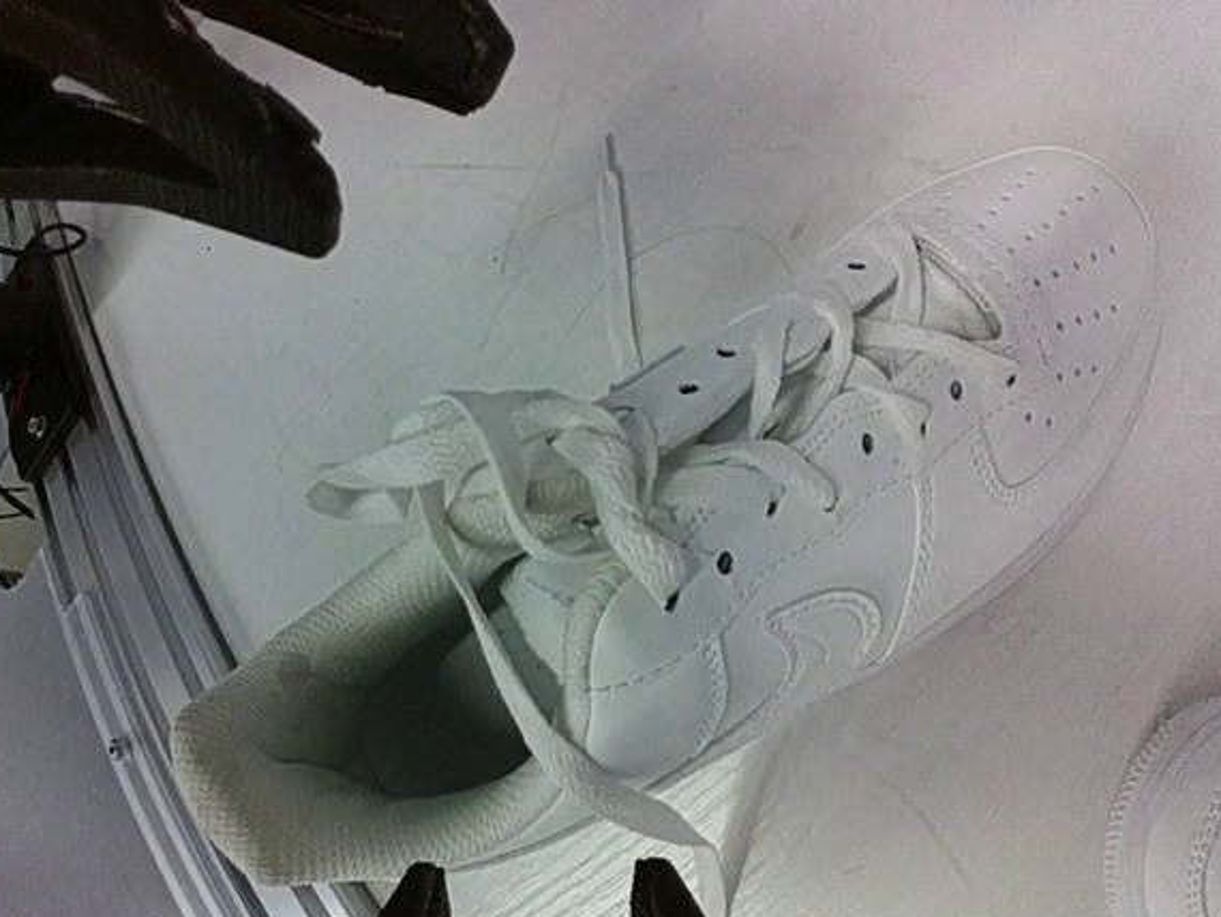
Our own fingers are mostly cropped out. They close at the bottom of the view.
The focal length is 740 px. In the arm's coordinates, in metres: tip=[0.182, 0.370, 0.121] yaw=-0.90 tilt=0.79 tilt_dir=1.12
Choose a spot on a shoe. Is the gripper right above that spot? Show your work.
Shoe: pixel (639, 573)
Where the gripper would land: (652, 822)
Offset right in the image ≈ 0.009 m
Offset up in the image ≈ 0.045 m
Image right, in the arm's axes = (cos(yaw), sin(yaw)) = (cos(-0.90), sin(-0.90)) = (0.622, -0.783)
Image up, in the arm's axes = (-sin(yaw), cos(yaw)) = (0.783, 0.622)
Move = offset right × image right + offset up × image up = 0.009 × (0.622, -0.783) + 0.045 × (0.783, 0.622) = (0.041, 0.021) m
Target = tip + move = (0.182, 0.370) + (0.041, 0.021) = (0.223, 0.391) m
Distance to move = √(0.041² + 0.021²) = 0.046 m
Lined up (within 0.02 m)? 0.046 ≥ 0.02, so no
